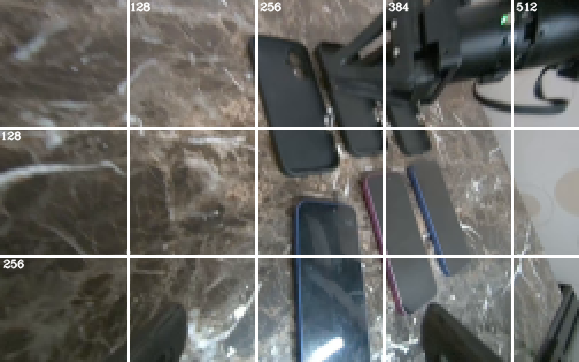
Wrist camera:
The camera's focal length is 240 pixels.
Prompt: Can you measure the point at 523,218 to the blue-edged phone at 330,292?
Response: 538 millimetres.

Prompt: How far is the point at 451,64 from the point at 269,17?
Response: 210 millimetres.

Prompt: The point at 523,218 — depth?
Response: 482 millimetres.

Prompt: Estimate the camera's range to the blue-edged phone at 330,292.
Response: 210 millimetres.

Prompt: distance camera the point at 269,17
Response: 285 millimetres.

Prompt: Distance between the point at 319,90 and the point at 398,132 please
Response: 138 millimetres.

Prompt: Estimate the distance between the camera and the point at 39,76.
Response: 163 millimetres.

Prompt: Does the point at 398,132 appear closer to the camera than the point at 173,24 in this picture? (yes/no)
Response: No.

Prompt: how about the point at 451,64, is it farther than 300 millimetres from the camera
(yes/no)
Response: No.

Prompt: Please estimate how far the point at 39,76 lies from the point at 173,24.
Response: 107 millimetres.

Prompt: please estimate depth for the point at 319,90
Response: 284 millimetres.

